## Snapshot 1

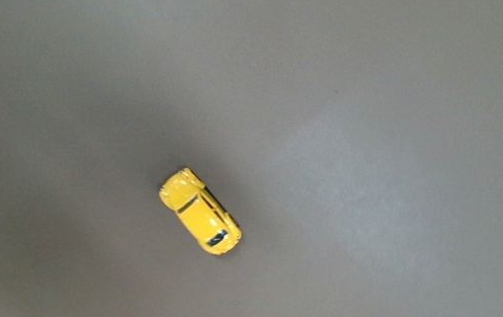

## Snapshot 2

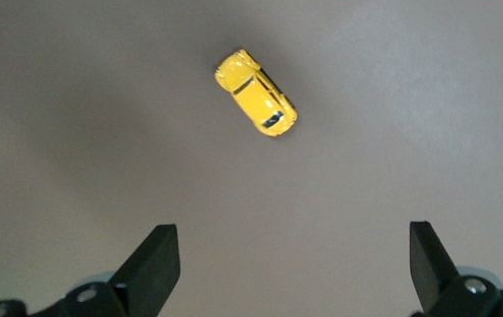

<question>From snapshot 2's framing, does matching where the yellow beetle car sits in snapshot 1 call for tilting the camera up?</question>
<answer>Yes.</answer>
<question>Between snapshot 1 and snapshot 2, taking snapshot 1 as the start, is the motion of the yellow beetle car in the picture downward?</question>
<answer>No.</answer>
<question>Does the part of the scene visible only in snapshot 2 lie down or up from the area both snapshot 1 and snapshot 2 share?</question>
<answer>Down.</answer>
